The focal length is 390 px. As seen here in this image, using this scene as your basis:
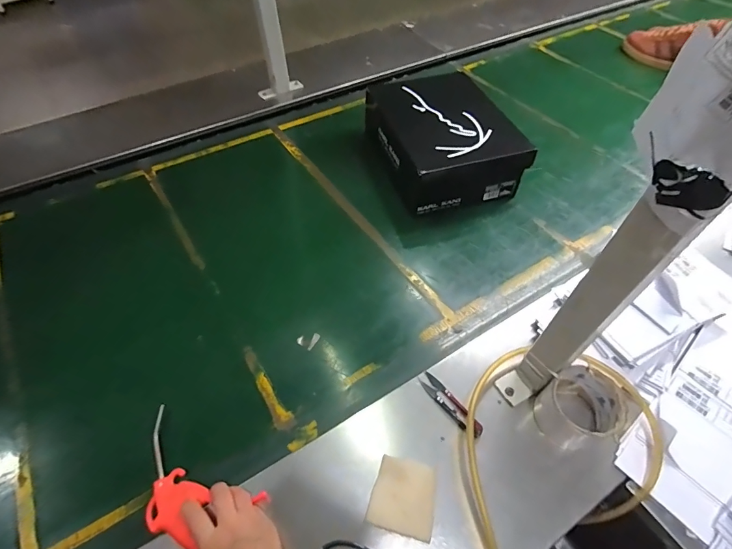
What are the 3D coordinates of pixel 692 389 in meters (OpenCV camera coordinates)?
(0.440, 0.155, 0.528)

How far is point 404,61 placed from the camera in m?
1.10

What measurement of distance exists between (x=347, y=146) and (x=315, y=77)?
0.903 ft

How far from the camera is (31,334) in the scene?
2.153 feet

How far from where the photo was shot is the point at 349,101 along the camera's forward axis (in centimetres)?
101.9

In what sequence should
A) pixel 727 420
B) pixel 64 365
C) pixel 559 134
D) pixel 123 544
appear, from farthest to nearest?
pixel 559 134
pixel 64 365
pixel 727 420
pixel 123 544

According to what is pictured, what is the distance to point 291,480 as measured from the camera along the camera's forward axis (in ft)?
1.54

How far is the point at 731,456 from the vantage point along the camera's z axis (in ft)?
1.58

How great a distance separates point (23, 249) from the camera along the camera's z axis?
729 millimetres

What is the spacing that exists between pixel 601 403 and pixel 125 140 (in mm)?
1137

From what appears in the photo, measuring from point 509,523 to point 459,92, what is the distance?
30.82 inches

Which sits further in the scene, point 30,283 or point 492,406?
point 30,283

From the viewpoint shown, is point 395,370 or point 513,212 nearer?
point 395,370

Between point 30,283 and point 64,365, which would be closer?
point 64,365

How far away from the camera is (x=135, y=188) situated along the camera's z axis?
2.595ft

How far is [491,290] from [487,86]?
69.9cm

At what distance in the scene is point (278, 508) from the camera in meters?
0.45

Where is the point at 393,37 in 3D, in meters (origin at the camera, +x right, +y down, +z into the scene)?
(0.084, -0.702, 1.163)

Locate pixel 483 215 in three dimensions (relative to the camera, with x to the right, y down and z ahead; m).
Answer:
(0.232, -0.116, 0.771)

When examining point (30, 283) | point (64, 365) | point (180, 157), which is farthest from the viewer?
point (180, 157)

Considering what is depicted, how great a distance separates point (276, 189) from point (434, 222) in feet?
1.51

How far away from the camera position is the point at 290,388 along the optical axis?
570 millimetres

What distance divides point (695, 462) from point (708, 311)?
210mm
